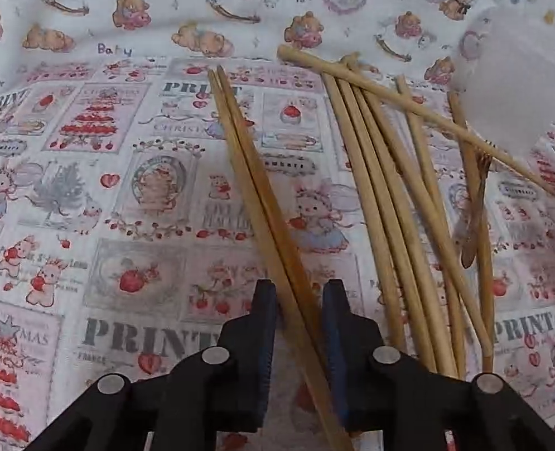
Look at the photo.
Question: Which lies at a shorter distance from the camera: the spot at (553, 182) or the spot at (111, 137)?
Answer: spot at (111, 137)

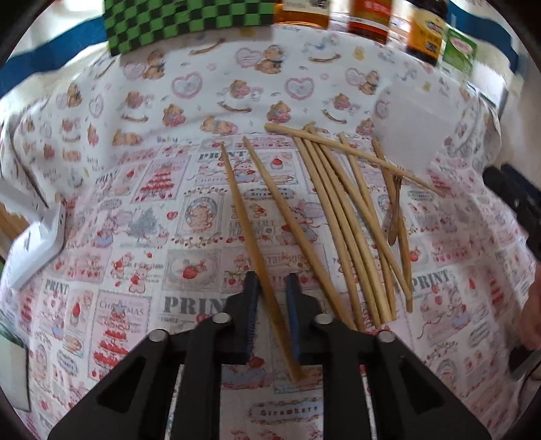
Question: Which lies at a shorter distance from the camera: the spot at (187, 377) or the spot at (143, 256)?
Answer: spot at (187, 377)

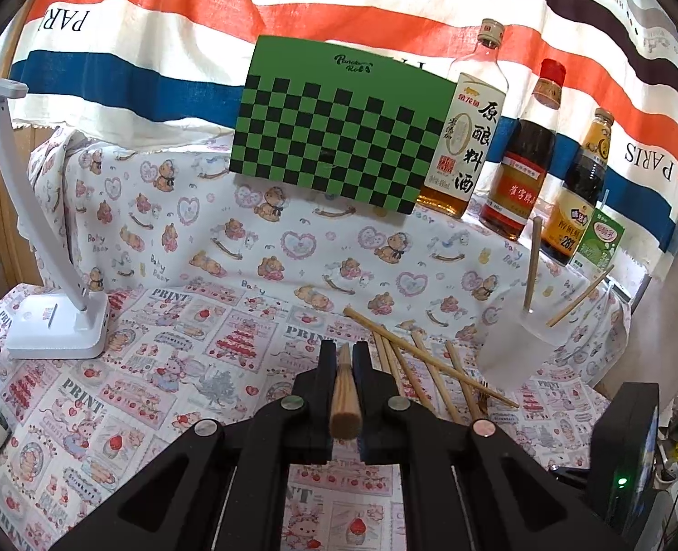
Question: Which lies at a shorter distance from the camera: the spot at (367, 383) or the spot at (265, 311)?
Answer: spot at (367, 383)

